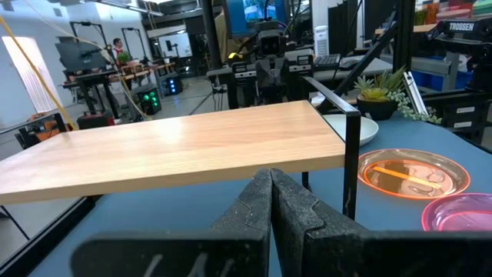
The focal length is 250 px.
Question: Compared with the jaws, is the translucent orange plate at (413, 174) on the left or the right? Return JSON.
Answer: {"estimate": "right"}

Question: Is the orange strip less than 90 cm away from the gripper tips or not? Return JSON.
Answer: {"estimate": true}

